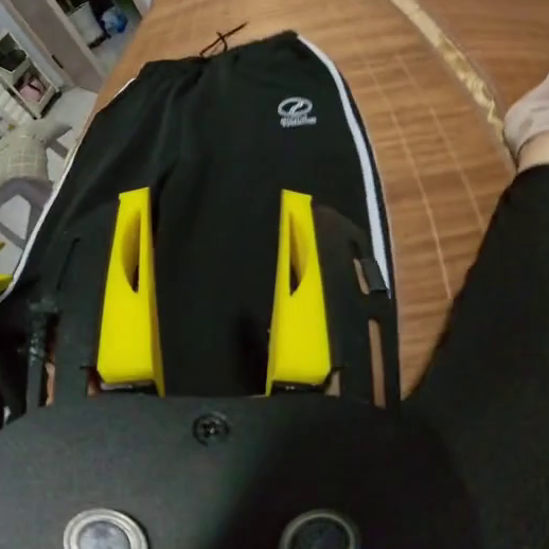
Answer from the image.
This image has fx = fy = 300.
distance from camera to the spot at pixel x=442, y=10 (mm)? ~505 millimeters
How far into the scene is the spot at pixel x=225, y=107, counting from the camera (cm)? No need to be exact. ~49 centimeters
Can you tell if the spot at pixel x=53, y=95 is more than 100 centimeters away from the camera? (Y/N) Y
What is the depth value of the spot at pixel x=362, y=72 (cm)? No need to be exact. ~48 centimeters
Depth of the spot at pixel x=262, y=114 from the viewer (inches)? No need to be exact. ~19 inches
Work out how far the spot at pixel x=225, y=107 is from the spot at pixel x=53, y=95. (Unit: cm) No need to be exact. ~312 centimeters
